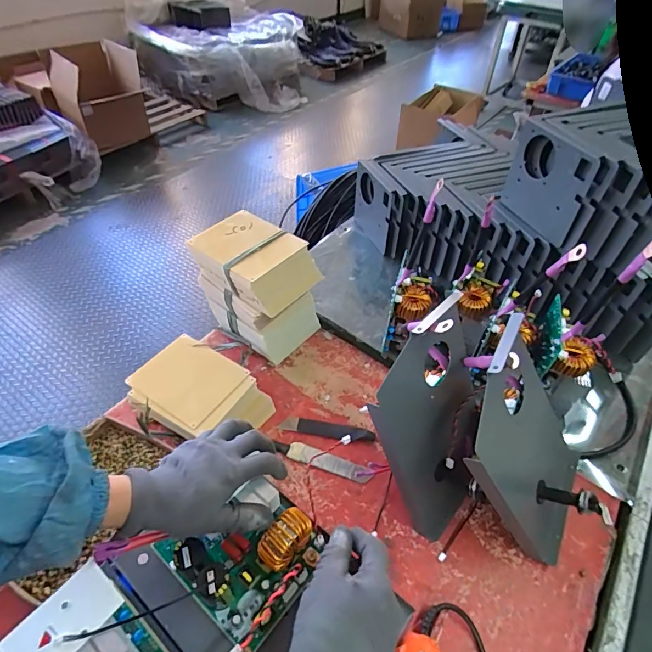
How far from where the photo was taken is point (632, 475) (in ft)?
1.953

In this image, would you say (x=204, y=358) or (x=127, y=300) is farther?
(x=127, y=300)

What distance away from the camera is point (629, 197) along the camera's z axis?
23.45 inches

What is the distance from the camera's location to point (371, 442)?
63.3 cm

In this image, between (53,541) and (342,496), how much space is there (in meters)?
0.370

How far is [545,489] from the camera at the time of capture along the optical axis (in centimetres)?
50.7

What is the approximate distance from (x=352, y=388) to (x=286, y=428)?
0.129 meters

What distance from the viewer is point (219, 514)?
0.377 metres

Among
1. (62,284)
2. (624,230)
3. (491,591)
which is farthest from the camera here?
(62,284)

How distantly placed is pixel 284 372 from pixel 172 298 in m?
1.521

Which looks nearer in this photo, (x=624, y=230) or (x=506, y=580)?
(x=506, y=580)

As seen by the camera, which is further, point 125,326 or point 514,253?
point 125,326

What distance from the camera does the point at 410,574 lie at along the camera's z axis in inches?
20.29

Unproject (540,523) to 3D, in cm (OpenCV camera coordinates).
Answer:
(26.8, 24.7, 51.8)

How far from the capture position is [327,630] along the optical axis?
30.7cm

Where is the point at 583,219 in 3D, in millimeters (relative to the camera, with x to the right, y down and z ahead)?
(404, -168, 652)

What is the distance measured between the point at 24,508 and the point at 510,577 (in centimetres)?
52.6

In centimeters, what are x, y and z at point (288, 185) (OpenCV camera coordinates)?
(-25.1, -94.0, 277.3)

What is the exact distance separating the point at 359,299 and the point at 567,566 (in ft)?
1.758

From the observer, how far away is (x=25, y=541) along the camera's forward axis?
29.5 cm

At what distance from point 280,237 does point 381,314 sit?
0.258 meters

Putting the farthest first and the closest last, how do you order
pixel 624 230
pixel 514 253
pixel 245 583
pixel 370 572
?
pixel 514 253 > pixel 624 230 > pixel 245 583 > pixel 370 572

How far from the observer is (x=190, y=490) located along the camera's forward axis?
0.374m
